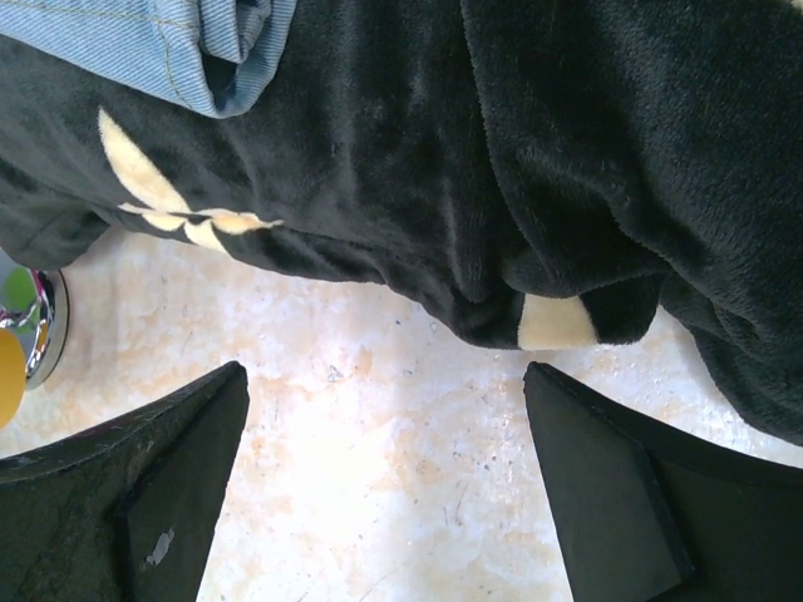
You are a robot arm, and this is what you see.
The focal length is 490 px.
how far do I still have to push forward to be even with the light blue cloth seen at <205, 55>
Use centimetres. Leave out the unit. 8.0
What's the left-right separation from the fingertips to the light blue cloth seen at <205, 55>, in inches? 2.3 left
